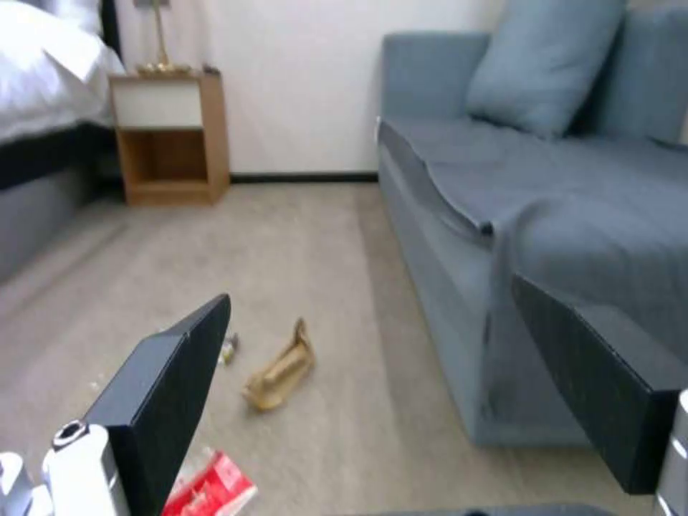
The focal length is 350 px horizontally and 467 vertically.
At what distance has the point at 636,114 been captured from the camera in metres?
1.010

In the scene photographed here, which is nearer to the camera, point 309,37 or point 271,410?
point 271,410

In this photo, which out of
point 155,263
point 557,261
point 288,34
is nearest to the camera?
point 557,261

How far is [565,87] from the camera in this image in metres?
1.067

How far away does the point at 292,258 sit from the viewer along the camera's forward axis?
47.07 inches

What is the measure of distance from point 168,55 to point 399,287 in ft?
4.991

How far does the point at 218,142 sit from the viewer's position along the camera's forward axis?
5.675 ft

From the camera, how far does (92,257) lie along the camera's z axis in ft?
3.930

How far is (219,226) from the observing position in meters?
1.443

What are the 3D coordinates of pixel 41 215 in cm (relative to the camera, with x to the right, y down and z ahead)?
(-107.9, -10.5, 124.7)

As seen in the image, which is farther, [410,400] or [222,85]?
[222,85]

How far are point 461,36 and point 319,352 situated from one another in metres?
1.375

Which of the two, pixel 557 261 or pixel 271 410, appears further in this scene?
pixel 271 410

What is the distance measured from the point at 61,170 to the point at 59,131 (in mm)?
108

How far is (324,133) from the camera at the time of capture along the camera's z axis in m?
1.897

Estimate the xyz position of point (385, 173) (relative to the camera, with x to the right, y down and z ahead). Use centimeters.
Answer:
(15.8, -22.9, 133.4)

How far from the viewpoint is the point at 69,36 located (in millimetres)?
1230

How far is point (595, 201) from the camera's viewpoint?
544 mm

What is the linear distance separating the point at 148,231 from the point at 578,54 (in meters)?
1.571

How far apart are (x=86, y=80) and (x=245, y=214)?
685mm

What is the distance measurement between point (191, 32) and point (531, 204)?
180.3 centimetres

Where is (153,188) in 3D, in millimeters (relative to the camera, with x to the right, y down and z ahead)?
(-886, -232, 1634)

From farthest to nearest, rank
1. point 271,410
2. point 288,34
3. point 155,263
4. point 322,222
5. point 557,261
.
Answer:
point 288,34, point 322,222, point 155,263, point 271,410, point 557,261
